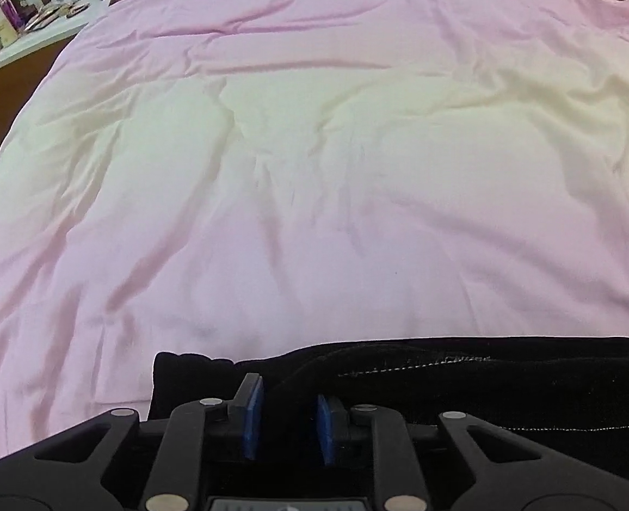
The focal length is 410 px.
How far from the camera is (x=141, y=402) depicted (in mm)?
228

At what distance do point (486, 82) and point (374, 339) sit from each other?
0.291 m

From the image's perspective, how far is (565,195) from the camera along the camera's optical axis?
0.932ft

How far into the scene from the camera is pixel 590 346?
217 millimetres

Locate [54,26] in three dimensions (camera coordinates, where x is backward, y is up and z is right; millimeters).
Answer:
(-729, 587, -621)

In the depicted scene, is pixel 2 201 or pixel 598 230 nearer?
pixel 598 230

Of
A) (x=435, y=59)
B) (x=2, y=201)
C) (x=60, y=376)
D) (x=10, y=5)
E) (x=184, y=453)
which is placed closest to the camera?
(x=184, y=453)

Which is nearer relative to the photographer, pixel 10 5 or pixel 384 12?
pixel 384 12

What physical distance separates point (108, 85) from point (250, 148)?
219 millimetres

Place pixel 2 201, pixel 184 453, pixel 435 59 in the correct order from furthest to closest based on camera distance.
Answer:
pixel 435 59 > pixel 2 201 > pixel 184 453

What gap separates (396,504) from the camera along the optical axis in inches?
2.28

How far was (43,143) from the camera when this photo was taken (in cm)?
34.5

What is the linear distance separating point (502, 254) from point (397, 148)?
12.3cm

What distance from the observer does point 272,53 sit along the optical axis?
42.1 centimetres

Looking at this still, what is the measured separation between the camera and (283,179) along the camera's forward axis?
1.053 feet

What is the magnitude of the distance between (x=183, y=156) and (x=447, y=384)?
28.9 cm

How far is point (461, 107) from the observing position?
0.347m

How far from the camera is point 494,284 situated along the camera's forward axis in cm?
25.5

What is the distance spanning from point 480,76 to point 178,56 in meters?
0.345

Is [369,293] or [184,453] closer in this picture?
[184,453]

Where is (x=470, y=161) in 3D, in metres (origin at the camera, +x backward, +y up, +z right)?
(-0.310, 0.078, 0.128)

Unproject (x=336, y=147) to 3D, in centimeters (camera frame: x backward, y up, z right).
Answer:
(-33.3, 9.1, 1.9)

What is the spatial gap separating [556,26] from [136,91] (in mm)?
496
